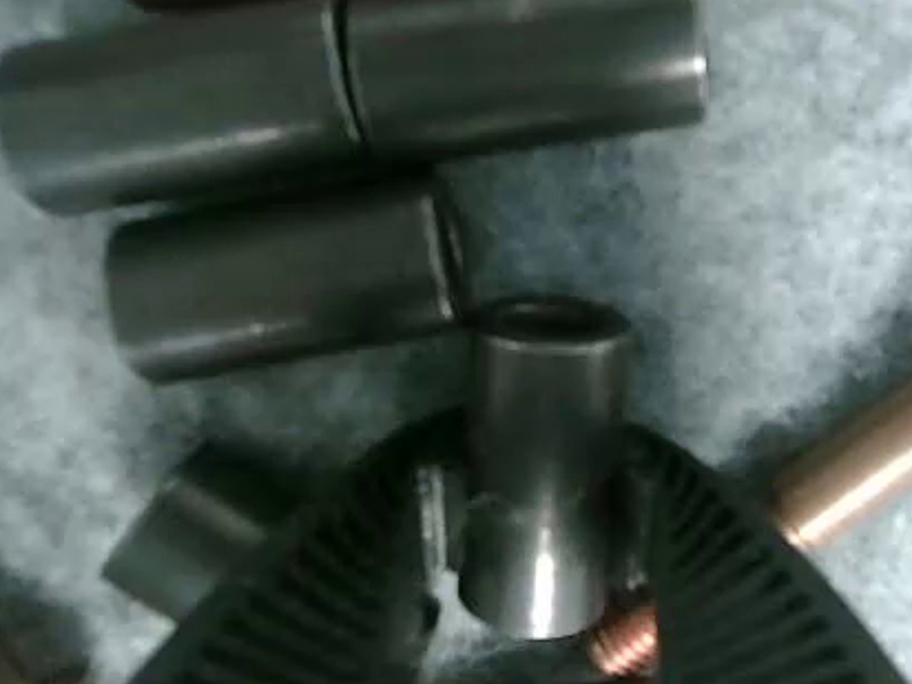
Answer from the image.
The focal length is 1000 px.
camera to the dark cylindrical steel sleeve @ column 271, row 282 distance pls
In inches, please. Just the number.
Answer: 3.8
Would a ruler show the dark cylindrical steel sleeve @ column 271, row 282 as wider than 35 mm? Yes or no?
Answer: no
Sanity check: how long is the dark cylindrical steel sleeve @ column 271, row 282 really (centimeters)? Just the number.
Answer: 3.4
